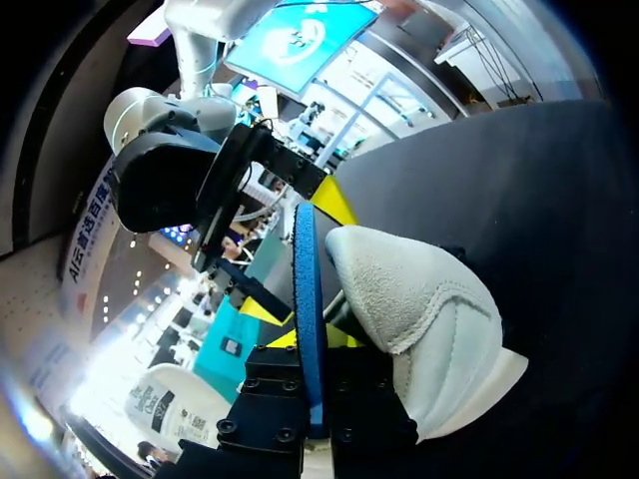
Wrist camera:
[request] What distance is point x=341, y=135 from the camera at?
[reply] 188.5 centimeters
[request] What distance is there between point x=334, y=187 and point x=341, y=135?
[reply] 206.4 centimeters
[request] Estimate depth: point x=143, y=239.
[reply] 527.2 centimeters
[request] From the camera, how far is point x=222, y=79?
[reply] 422.1 centimeters
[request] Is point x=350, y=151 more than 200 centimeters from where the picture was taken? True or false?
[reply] true
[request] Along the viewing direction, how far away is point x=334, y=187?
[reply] 12.0 centimeters
